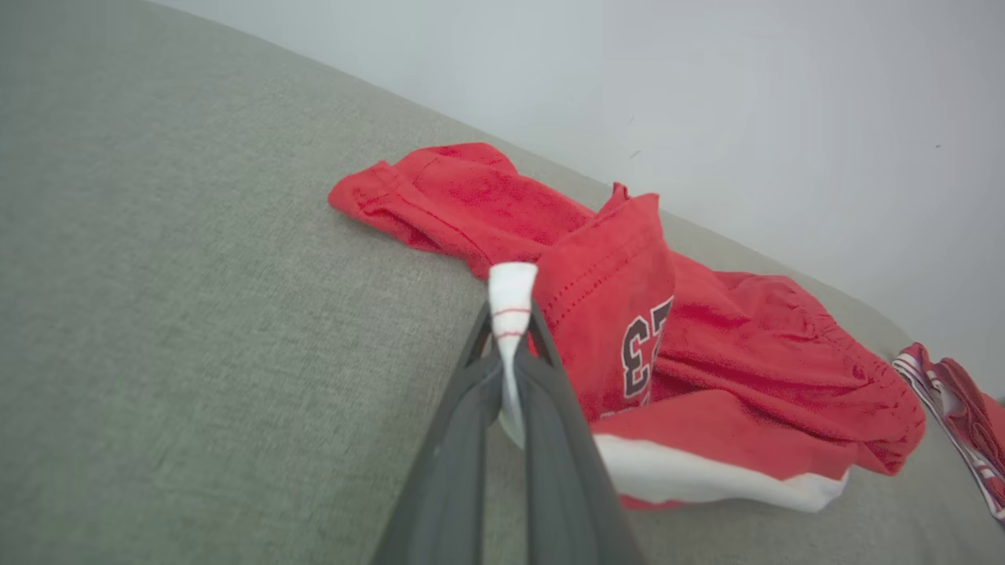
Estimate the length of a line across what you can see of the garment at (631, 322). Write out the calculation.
Real size ≈ 30.0 cm
Endpoints: (434, 147), (830, 499)
Size in the image = √((830 − 434)² + (499 − 147)²) = 530 px
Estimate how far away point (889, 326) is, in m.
0.495
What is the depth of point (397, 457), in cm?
13.8
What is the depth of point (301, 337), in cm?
15.1
